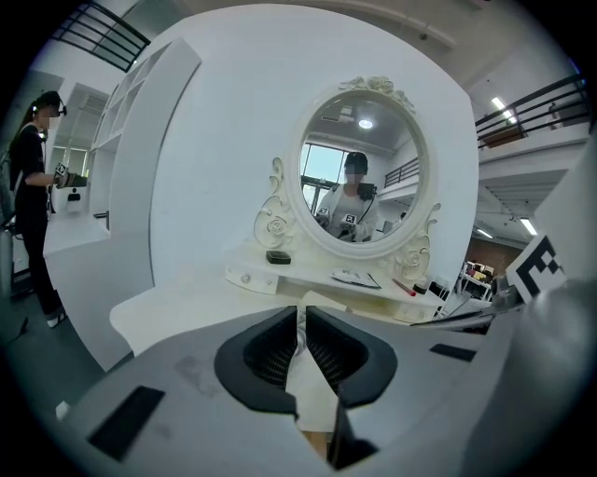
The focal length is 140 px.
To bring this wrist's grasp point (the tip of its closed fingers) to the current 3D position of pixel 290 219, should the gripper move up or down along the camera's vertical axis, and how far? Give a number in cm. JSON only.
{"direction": "up", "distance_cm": 11.6}

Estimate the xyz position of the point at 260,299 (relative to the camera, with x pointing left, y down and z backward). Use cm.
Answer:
(11.1, 16.8, -36.0)

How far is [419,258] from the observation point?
41.4cm

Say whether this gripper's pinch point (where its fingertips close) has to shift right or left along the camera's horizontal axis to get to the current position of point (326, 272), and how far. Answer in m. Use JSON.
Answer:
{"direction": "right", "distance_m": 0.066}

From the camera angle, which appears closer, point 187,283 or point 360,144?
point 187,283

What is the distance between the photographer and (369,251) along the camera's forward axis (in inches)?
17.11

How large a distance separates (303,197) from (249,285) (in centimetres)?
31.6

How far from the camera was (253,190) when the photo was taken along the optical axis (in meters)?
0.468

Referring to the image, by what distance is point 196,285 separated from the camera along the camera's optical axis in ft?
1.083

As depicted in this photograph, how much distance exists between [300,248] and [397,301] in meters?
0.361

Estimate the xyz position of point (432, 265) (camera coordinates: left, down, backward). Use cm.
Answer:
(-52.8, 10.8, -44.3)

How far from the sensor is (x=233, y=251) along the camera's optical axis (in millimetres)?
422

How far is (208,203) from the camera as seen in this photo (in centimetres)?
50.5

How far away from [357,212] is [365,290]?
253 millimetres

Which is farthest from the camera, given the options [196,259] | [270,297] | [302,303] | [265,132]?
[196,259]

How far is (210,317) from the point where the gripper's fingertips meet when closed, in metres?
0.275

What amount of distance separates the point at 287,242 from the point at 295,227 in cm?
5.7

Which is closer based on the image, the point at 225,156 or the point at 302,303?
the point at 302,303

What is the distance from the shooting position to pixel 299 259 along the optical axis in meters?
0.472

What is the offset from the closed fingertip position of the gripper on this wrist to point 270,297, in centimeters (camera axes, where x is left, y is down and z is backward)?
(9.6, 11.5, -26.6)

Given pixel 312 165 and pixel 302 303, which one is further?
pixel 312 165

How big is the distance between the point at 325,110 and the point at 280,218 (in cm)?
41.9

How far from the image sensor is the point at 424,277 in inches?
17.17

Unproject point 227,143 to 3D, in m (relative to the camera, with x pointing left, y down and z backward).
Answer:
(0.292, -0.377, -0.457)

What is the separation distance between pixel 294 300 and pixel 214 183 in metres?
0.524

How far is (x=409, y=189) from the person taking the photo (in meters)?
0.418

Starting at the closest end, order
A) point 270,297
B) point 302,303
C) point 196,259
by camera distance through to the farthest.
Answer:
point 302,303 → point 270,297 → point 196,259
